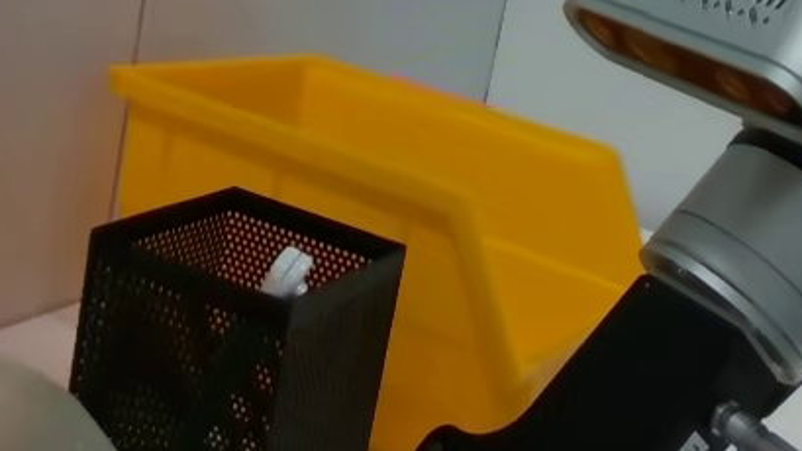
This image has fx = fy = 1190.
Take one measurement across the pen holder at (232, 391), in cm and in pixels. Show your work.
Physical size ≈ 9.5 cm
Edges: (77, 348), (374, 398)
Size in the image = √((374 − 77)² + (398 − 348)²) = 301 px
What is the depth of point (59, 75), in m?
0.512
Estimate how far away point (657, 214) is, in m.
0.882
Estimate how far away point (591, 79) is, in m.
0.890
